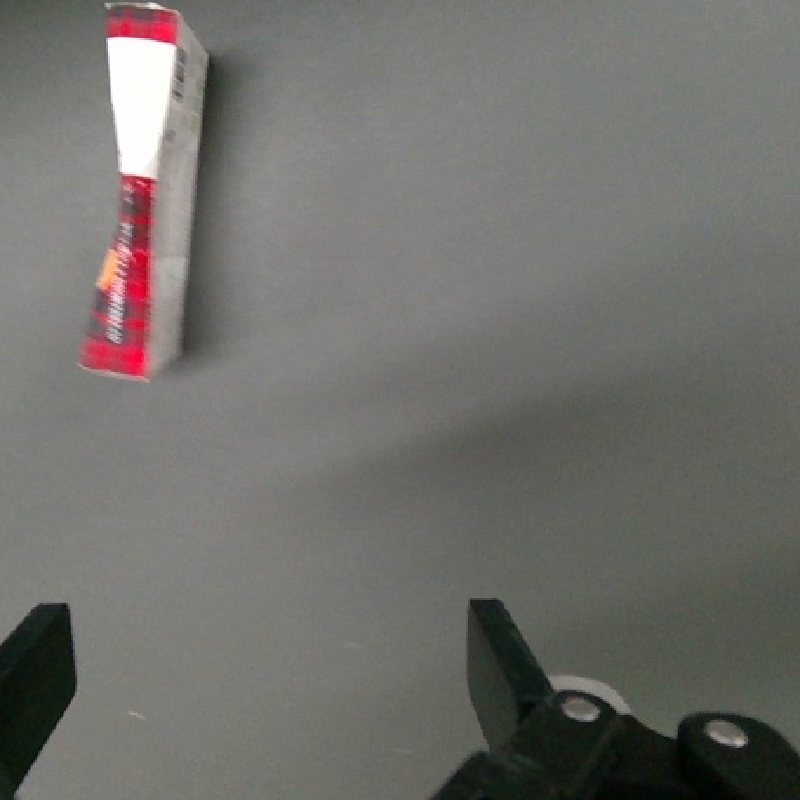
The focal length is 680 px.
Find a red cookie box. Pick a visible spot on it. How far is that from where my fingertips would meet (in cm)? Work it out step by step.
Where the fingertips would meet: pixel (264, 607), depth ≈ 16.3 cm
Red cookie box: pixel (141, 190), depth ≈ 38.8 cm
Forward = object depth - fingertip depth = 38.8 - 16.3 = 22.5 cm
Right of the fingertips ≈ -8.7 cm
Down from the fingertips ≈ -16.9 cm
Distance = sqrt(forward^2 + right^2 + down^2) = sqrt(22.5^2 + (-8.7)^2 + (-16.9)^2) = 29.5 cm
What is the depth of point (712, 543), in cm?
52.1
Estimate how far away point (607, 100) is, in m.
0.458
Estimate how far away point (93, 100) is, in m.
0.475
